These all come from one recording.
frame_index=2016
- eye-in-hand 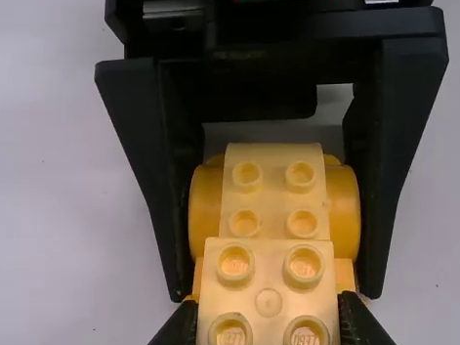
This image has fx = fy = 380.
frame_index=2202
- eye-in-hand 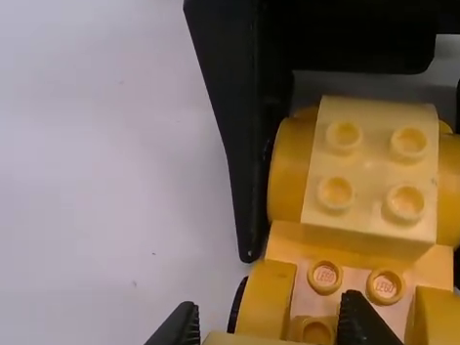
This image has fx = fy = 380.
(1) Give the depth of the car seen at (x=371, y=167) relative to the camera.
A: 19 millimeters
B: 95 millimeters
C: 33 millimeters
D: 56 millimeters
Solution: B
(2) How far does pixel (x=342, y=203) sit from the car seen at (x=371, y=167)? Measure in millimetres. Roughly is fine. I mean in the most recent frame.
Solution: 13 millimeters
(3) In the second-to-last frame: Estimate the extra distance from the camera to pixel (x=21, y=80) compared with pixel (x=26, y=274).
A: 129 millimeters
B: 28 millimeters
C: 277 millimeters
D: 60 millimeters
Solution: D
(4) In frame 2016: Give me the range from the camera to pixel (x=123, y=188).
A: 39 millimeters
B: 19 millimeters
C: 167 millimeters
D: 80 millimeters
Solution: C
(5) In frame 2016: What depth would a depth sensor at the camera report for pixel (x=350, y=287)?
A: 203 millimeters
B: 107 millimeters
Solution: B
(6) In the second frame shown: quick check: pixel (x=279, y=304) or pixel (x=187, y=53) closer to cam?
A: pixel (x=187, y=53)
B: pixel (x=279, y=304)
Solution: B
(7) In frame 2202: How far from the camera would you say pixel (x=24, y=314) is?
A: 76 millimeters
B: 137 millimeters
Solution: B
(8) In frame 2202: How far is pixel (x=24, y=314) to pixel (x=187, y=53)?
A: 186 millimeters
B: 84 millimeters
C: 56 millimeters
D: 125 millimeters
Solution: D
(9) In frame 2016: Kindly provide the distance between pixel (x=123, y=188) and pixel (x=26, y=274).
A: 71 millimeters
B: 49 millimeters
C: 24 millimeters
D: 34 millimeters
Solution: B
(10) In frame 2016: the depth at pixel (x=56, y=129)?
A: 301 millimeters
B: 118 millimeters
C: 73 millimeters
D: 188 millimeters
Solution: D
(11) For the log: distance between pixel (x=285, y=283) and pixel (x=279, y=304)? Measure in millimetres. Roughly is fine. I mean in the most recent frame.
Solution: 6 millimeters
